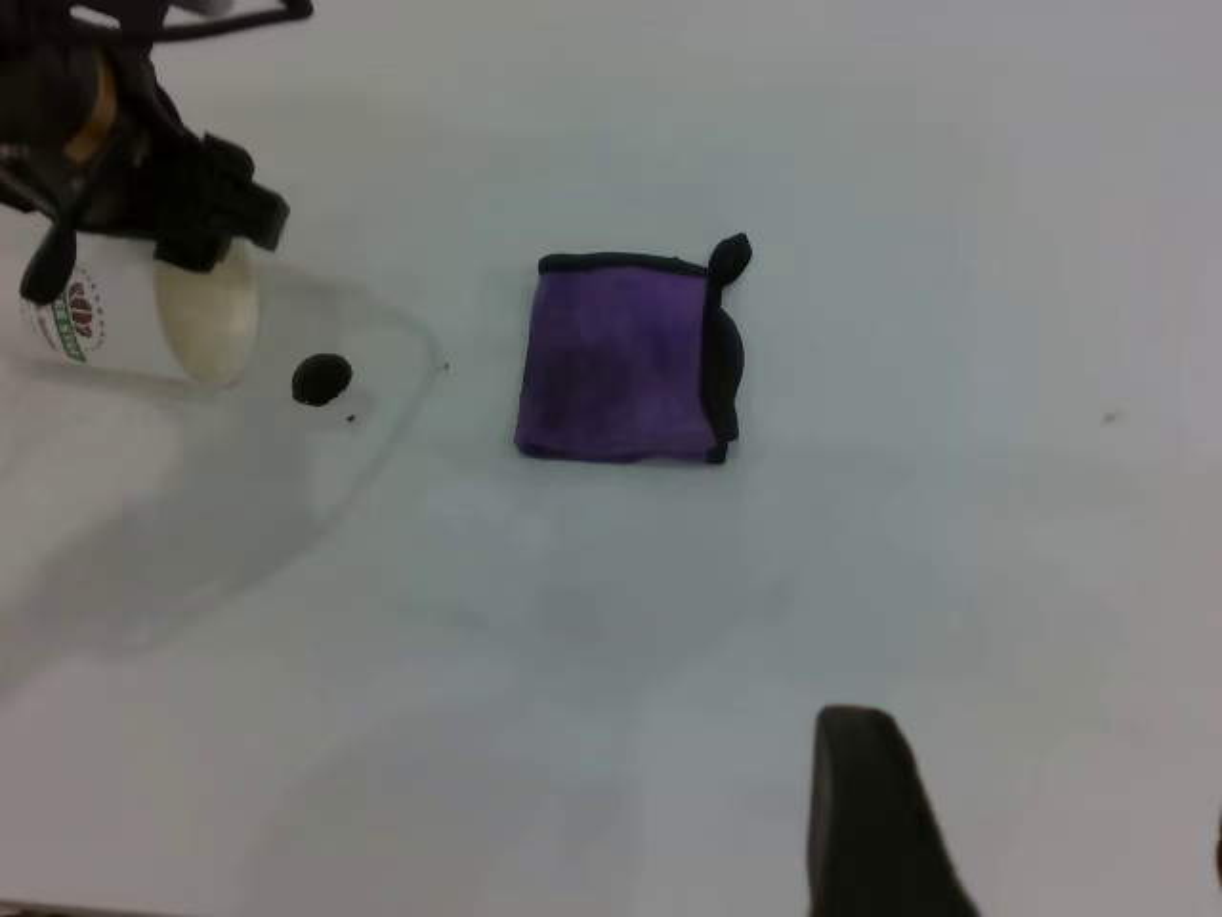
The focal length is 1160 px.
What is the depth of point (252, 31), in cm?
76.6
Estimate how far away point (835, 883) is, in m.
0.091
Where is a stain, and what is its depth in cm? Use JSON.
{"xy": [321, 379], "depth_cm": 61.0}
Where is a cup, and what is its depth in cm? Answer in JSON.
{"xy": [134, 316], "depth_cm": 57.3}
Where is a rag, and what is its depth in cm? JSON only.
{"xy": [621, 360], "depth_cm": 58.6}
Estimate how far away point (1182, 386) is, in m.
0.565
